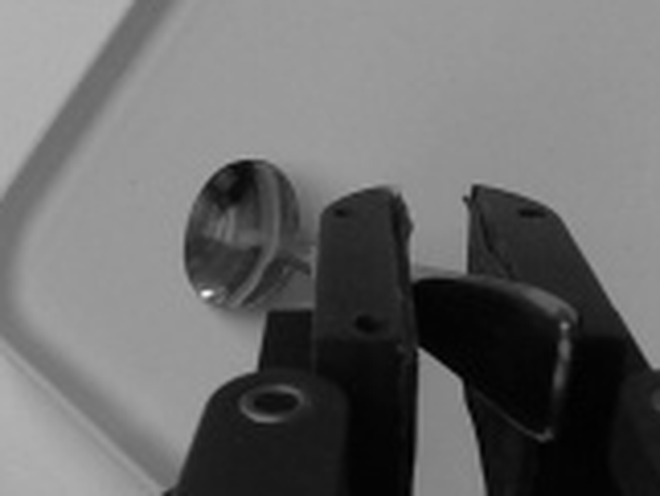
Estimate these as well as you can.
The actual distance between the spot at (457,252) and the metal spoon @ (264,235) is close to 4.5 centimeters.
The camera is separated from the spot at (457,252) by 19.0 centimeters.
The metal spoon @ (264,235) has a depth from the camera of 20.5 centimeters.
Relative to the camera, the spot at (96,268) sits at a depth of 24.7 centimeters.
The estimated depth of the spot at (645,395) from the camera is 7.2 centimeters.
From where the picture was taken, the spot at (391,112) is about 21.5 centimeters away.
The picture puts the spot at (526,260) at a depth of 9.1 centimeters.
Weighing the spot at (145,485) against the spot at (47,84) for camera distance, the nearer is the spot at (145,485).
